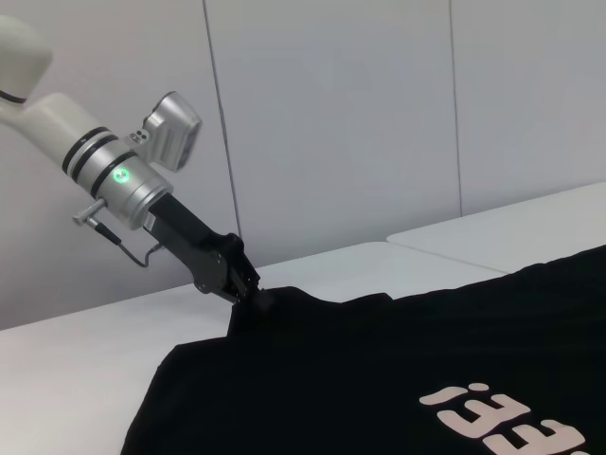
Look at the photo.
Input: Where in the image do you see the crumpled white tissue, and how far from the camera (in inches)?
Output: I can't answer that: there isn't a crumpled white tissue in the photo.
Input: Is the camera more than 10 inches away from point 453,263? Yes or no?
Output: Yes
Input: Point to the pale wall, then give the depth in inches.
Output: 379,114, 35.8 inches
